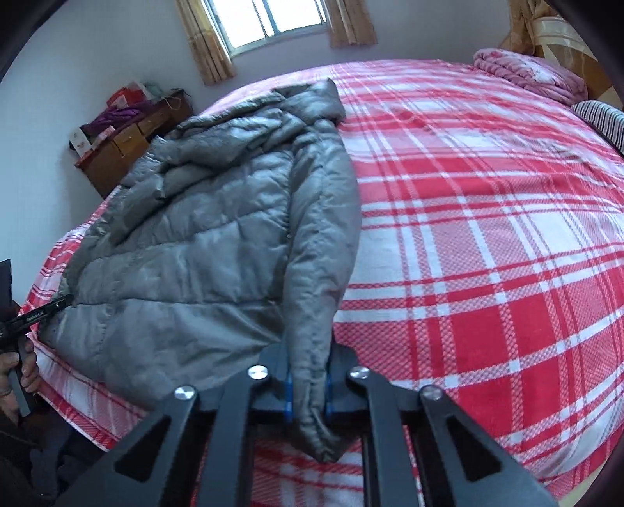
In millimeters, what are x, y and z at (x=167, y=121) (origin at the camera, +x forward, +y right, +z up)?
(1619, -1259, 1329)

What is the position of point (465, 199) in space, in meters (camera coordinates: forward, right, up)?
(0.142, 0.117, 0.049)

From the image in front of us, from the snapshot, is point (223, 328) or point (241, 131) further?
point (241, 131)

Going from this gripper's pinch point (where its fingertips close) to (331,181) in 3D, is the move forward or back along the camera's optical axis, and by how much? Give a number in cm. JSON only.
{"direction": "forward", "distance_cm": 2.4}

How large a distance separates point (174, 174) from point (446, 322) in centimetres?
30.5

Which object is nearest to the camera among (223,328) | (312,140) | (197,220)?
(223,328)

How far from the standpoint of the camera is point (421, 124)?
0.25m

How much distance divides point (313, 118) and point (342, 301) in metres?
0.23

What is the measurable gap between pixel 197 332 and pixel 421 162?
0.22 metres

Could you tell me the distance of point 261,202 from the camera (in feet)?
0.57

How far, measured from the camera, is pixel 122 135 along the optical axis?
1138mm

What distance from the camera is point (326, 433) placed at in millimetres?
70

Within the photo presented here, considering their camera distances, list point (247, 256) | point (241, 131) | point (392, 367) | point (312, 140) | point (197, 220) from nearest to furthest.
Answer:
point (392, 367) → point (247, 256) → point (197, 220) → point (312, 140) → point (241, 131)

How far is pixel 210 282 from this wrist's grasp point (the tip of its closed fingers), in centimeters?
6.5

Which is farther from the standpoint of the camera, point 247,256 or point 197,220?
point 197,220

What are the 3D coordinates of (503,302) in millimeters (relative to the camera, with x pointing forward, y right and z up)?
(95, 107, -20)

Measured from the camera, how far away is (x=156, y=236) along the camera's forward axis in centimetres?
19.9

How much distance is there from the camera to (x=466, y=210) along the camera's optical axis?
13.6cm

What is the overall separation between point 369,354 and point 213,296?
9.2 centimetres

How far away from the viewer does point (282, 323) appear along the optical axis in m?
0.12

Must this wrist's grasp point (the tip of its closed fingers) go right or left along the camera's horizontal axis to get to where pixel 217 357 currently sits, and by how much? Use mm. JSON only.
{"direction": "left", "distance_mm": 46}

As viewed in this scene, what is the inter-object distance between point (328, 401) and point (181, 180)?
0.27 meters

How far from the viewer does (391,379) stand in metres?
0.10

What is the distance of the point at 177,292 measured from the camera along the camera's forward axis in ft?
0.46

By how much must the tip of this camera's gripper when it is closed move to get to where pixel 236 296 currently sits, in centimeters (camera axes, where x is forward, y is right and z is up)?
(0.1, -4.0, 1.9)

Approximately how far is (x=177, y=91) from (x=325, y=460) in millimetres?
2655

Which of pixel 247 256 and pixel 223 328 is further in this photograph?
pixel 247 256
